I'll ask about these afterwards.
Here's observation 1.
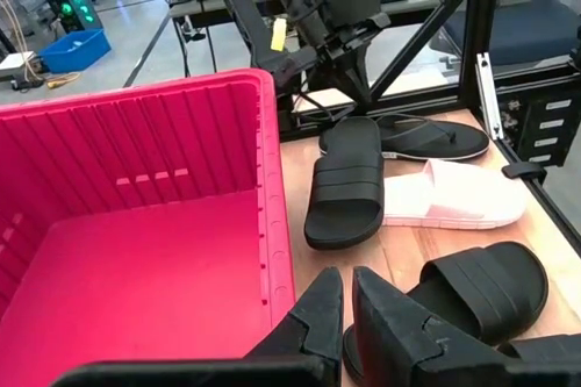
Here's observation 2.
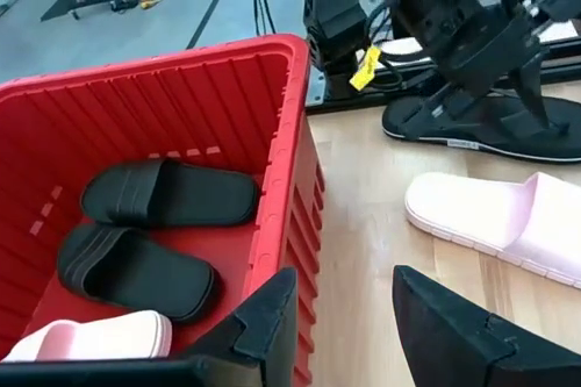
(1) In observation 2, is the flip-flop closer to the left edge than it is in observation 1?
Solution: Yes.
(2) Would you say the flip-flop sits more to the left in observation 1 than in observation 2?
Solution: No.
